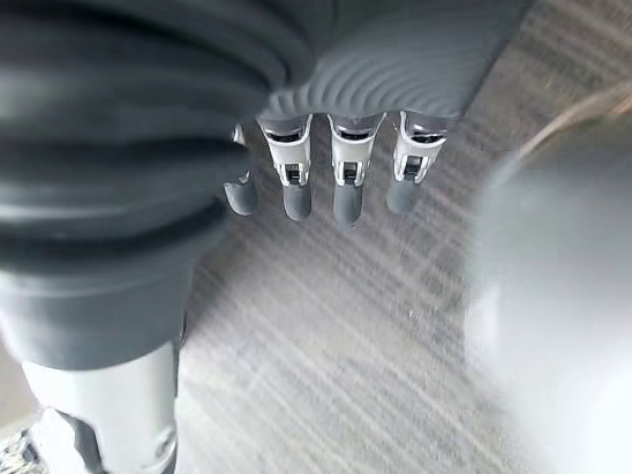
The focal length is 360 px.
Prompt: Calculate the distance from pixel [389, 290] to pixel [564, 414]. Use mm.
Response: 513

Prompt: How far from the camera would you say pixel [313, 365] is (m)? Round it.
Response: 0.74

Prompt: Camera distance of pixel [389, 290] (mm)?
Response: 658

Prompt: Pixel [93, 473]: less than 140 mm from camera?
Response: yes

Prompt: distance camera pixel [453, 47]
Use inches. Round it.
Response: 3

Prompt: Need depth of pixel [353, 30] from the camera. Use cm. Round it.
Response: 7

